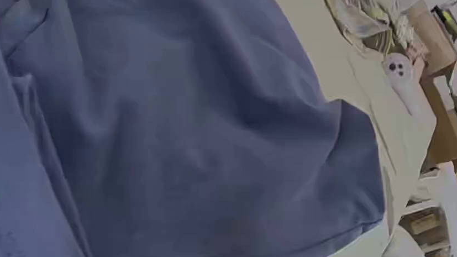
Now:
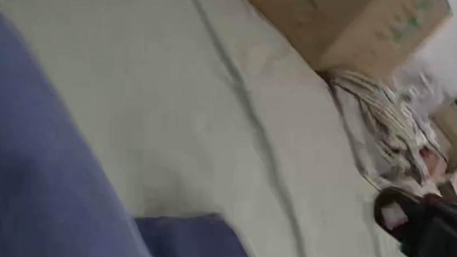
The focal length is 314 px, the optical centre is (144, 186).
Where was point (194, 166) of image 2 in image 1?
out of view
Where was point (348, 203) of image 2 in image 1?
[329, 50]
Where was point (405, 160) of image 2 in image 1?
[390, 35]
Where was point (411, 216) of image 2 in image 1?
moved
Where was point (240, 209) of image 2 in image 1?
out of view
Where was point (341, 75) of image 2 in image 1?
out of view
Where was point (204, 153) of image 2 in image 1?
out of view
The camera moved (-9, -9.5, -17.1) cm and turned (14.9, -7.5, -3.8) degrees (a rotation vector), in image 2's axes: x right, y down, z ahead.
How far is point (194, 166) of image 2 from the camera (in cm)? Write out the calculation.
Match in image 1: out of view, so can't triangulate
Depth by eye ~ 37.8 cm
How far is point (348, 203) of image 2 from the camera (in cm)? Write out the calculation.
Match in image 1: (329, 50)
Lens distortion: too large to triangulate
Depth by eye ~ 48.3 cm
